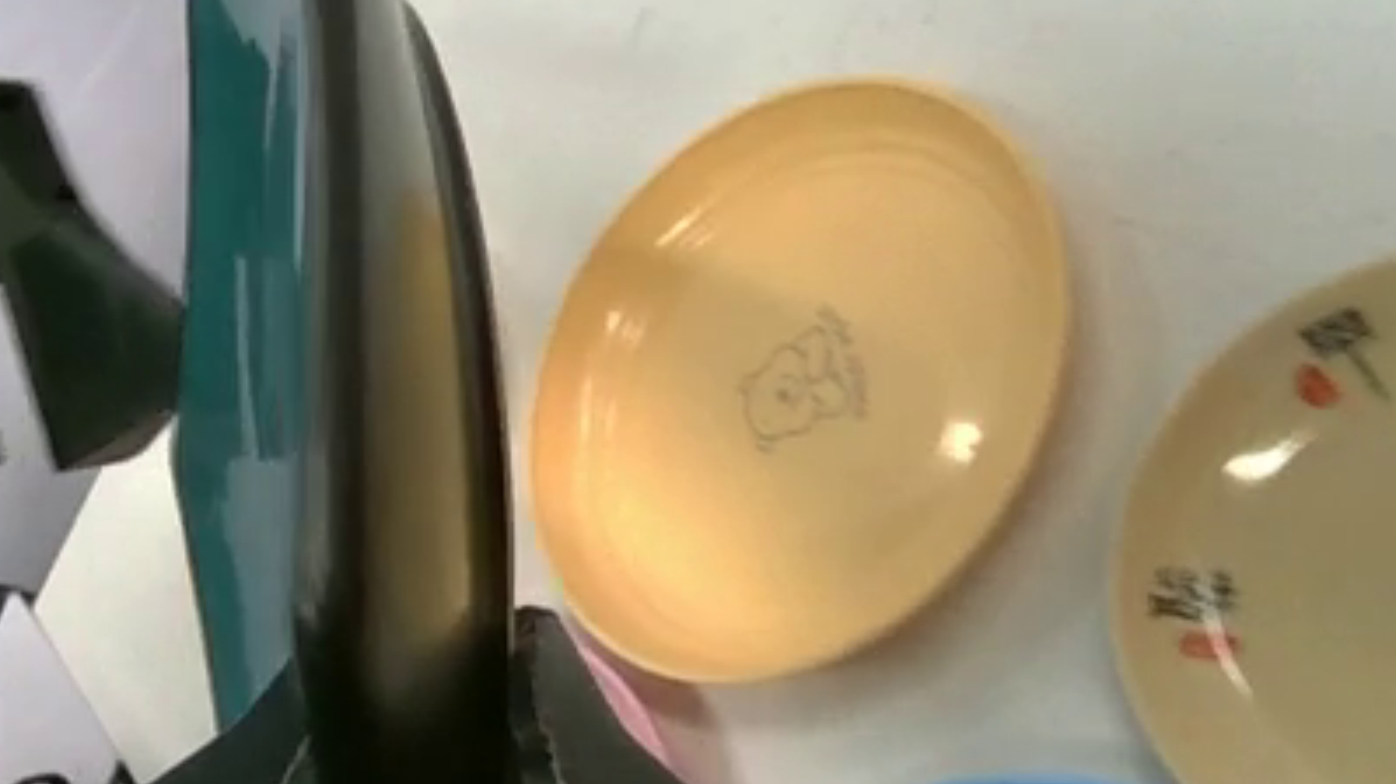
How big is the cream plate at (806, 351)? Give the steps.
Physical size ≈ 19.5 cm
Edge pixels: (605, 638), (989, 126)
Size in the image = √((989 - 605)² + (638 - 126)²) = 640 px
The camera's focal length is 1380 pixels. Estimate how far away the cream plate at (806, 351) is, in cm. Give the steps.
Distance = focal length × physical size / size in the image = 1380 × 19.5 / 640 = 42.0 cm
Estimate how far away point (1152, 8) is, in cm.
39.7
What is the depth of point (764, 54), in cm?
50.6
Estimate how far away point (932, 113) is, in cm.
41.9
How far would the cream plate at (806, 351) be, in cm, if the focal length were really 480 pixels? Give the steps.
Distance = focal length × physical size / size in the image = 480 × 19.5 / 640 = 14.6 cm
